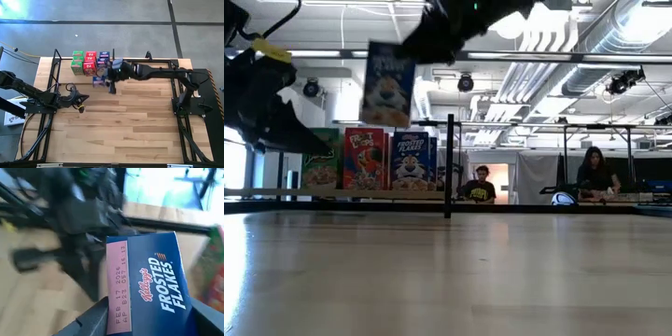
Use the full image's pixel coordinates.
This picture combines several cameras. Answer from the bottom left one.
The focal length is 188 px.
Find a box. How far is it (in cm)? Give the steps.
Position in the image: (148, 293)
Endpoints: (109, 308), (190, 302)
Apparent span = √((190 − 109)² + (308 − 302)²) = 81 px
True span ≈ 3.8 cm
Distance = focal length × true span / apparent span = 188 × 3.8 / 81 = 8.8 cm
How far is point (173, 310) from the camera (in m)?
0.086
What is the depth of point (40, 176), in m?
0.222
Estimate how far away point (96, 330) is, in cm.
6.9
